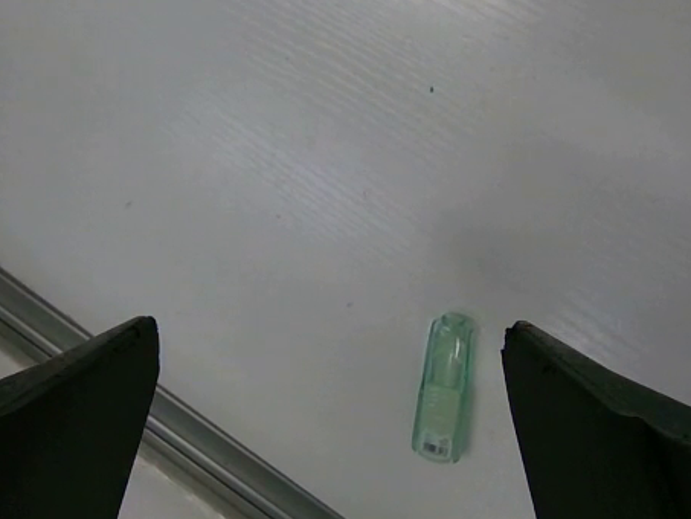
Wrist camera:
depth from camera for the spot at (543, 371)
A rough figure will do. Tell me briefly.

Estimated at 117 millimeters.

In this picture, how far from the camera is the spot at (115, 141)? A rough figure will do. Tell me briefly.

340 millimeters or so.

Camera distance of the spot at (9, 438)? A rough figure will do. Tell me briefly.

About 86 millimeters.

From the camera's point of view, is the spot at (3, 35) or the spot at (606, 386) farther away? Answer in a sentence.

I think the spot at (3, 35).

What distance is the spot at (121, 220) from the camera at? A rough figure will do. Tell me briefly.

360 millimeters from the camera.

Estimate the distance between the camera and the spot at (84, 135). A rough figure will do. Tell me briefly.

Around 347 millimeters.

